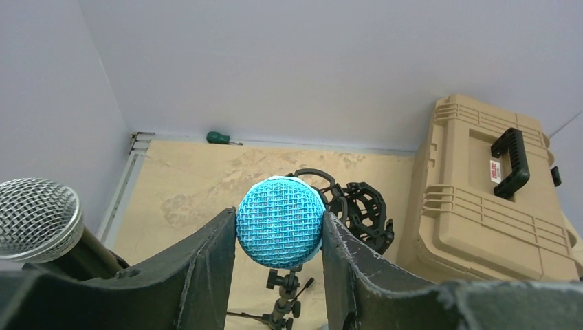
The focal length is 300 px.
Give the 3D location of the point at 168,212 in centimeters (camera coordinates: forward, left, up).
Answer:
(63.5, 27.5, -9.6)

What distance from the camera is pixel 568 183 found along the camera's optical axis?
81.3cm

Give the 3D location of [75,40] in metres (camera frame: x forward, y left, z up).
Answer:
(0.530, 0.401, 0.230)

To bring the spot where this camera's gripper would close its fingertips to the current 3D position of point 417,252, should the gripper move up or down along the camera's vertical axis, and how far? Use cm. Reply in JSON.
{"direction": "down", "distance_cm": 11.3}

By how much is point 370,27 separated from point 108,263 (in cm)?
58.2

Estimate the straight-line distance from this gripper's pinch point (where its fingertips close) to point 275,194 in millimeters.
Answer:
20

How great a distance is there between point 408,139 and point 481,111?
0.695ft

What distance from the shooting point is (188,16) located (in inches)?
21.85

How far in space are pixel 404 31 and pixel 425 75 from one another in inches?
5.11

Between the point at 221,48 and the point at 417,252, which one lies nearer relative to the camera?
the point at 417,252

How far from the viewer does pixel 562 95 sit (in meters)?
0.74

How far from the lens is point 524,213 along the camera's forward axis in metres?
0.48

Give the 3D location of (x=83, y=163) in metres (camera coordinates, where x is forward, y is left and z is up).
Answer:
(0.580, 0.422, 0.009)

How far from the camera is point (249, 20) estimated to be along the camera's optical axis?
56.6 cm

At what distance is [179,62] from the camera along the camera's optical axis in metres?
0.63

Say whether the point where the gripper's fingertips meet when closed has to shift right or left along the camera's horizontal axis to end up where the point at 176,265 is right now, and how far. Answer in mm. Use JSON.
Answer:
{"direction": "left", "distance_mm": 23}

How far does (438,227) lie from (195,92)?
0.58m

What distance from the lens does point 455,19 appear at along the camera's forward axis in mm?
577

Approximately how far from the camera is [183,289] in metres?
0.07

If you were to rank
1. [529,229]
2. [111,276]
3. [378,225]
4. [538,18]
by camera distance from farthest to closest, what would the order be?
[538,18] > [529,229] > [378,225] > [111,276]

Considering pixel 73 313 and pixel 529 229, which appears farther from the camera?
pixel 529 229

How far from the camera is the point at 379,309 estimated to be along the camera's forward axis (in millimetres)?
51

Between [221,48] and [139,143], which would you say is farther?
[139,143]

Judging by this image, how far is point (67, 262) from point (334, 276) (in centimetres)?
19.5

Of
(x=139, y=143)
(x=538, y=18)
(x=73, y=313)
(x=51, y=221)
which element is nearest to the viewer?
(x=73, y=313)

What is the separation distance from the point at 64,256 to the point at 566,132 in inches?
44.29

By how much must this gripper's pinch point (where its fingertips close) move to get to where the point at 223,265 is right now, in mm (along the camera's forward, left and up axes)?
(-37, 19, -13)
